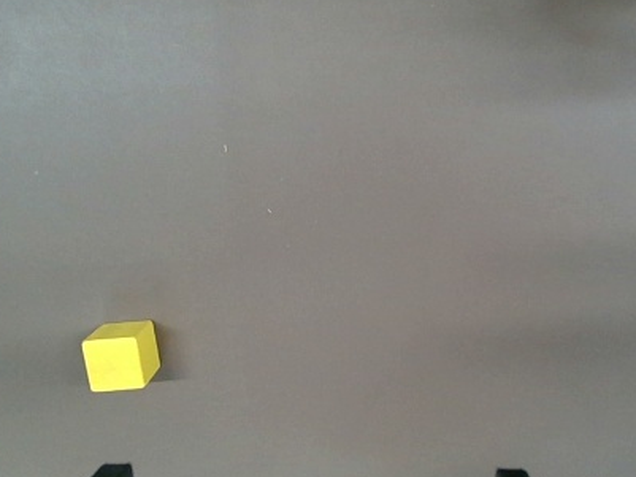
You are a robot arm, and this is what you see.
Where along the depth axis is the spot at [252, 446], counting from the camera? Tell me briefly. 24.2 inches, roughly.
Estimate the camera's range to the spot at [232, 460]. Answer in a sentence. The spot at [232, 460] sits about 24.3 inches away.
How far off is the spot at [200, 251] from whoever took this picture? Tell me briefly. 22.8 inches, roughly.
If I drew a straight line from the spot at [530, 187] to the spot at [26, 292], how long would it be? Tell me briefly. About 19.0 inches apart.
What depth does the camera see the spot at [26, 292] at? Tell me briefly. Around 23.5 inches.
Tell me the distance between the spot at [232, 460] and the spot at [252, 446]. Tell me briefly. approx 1.1 inches
